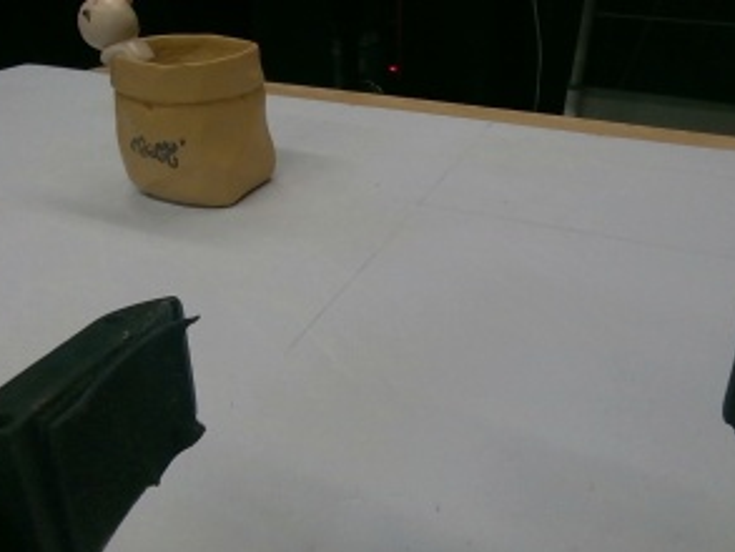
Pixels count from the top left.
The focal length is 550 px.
Tell me the width of the small tan pouch seen at column 189, row 94 in the real world.
Around 7.8 cm across.
